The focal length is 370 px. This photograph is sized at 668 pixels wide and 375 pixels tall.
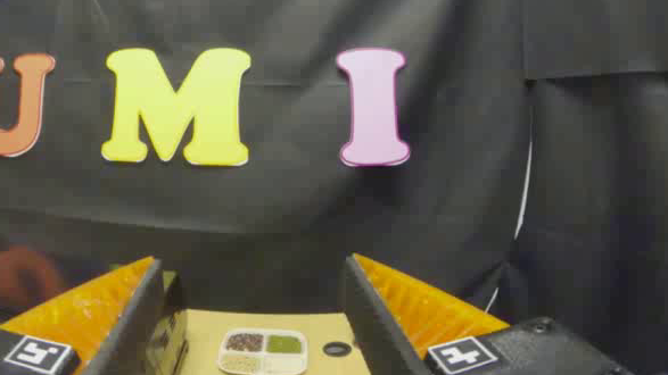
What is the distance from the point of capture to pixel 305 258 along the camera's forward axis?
2.747 ft

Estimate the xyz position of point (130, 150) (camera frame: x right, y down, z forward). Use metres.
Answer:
(-0.448, -0.082, 0.711)

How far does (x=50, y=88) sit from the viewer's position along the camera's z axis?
632mm

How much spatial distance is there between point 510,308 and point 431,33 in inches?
33.38

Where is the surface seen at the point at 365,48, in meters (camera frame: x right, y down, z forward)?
(0.086, -0.358, 0.783)

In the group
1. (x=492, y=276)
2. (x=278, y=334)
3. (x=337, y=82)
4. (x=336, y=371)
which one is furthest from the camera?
(x=492, y=276)

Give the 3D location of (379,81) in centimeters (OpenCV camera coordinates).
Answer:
(11.1, -26.8, 79.4)

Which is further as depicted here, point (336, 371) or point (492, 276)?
point (492, 276)

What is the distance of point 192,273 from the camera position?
0.80 metres

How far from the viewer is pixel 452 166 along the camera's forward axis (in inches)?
33.91

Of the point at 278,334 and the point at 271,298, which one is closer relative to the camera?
the point at 278,334

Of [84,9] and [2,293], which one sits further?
[84,9]

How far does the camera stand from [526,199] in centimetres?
88.3

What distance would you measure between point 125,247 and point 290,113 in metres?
0.53

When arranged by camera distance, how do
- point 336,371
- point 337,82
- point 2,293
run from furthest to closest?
1. point 337,82
2. point 336,371
3. point 2,293

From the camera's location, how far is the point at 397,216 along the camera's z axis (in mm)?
859

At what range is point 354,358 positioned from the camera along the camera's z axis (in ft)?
2.06

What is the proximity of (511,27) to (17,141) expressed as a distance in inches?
52.83

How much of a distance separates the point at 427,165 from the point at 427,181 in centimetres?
4.3

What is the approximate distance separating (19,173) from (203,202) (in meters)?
0.49

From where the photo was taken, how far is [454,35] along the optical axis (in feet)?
2.66

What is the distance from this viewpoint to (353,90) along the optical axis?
78.8cm

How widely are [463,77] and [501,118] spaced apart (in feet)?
0.52
